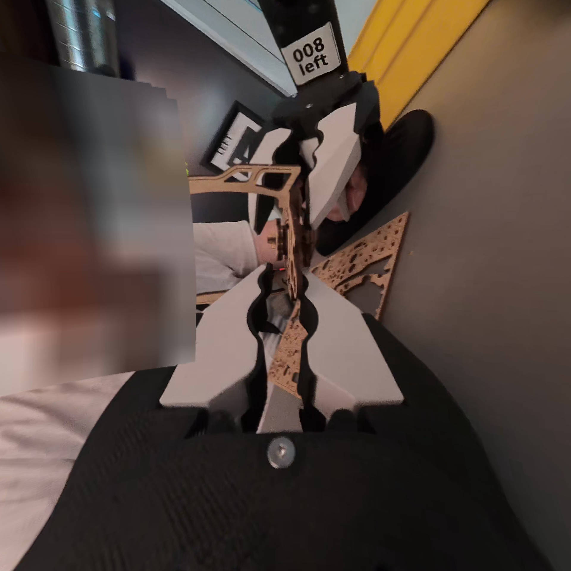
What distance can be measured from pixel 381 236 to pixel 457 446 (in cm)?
18.4

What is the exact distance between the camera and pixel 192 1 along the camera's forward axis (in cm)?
200.1

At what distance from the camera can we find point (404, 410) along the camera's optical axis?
0.202 feet

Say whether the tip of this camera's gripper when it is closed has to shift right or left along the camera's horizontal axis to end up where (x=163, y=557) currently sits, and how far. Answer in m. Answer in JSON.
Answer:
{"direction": "left", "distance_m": 0.018}

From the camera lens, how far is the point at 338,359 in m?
0.075

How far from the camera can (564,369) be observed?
2.93 inches

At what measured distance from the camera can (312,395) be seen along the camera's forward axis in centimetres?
7.3

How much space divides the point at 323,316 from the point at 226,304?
0.040 m

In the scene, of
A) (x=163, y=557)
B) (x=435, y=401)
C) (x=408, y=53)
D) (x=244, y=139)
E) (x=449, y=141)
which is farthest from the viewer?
(x=244, y=139)

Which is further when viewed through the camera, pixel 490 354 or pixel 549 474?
pixel 490 354

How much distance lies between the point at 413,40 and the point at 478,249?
1.050ft

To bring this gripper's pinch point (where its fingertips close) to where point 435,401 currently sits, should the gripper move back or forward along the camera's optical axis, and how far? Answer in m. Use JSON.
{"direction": "back", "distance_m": 0.090}

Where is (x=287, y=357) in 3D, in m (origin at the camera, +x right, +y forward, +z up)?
(0.003, 0.269, -0.081)

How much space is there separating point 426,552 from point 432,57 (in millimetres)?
438

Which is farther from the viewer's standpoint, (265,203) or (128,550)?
(265,203)

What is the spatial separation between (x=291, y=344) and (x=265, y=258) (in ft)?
0.746

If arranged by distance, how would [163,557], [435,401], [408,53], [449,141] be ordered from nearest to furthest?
1. [163,557]
2. [435,401]
3. [449,141]
4. [408,53]

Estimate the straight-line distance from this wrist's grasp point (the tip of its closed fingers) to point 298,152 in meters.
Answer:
0.090

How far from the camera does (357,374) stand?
7.1 cm

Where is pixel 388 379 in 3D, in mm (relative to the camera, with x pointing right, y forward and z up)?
(30, 69, -27)

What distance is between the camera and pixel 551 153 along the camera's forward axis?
112mm

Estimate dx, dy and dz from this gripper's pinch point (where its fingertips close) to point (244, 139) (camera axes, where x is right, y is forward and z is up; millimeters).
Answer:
(-138, 651, 479)

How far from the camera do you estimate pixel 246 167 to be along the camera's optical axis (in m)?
0.113

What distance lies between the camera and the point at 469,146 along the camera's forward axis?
16.9 cm

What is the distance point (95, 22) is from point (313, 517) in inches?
128.39

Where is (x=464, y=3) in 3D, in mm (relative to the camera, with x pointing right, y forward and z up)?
(191, 256, 301)

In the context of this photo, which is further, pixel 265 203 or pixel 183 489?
pixel 265 203
